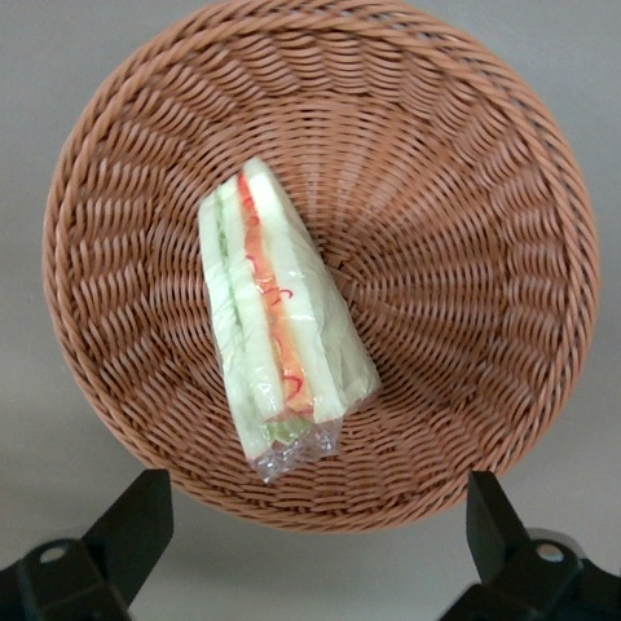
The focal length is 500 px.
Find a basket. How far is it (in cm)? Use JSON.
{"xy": [430, 175], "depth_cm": 28.3}
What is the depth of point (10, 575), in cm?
10.3
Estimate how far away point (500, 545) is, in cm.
11.4
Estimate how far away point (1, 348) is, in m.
0.34
